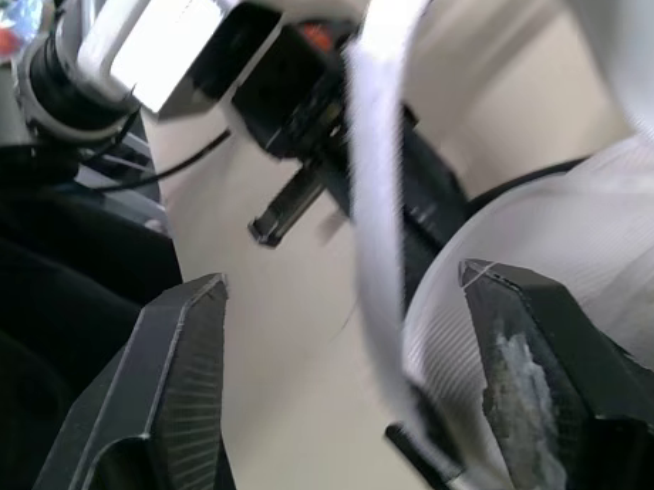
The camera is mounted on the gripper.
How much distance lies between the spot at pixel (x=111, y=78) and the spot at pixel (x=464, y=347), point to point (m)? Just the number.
0.115
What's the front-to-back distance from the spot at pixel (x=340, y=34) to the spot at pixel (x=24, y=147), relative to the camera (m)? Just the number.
0.128
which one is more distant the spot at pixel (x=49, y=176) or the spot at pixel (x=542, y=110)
spot at pixel (x=49, y=176)
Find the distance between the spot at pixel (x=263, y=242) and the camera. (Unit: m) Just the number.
0.218
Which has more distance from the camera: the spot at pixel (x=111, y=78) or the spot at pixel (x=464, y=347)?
spot at pixel (x=111, y=78)
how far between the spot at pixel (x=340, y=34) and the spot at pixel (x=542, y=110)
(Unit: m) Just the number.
0.077
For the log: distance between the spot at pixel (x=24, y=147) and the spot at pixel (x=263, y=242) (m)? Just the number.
0.185
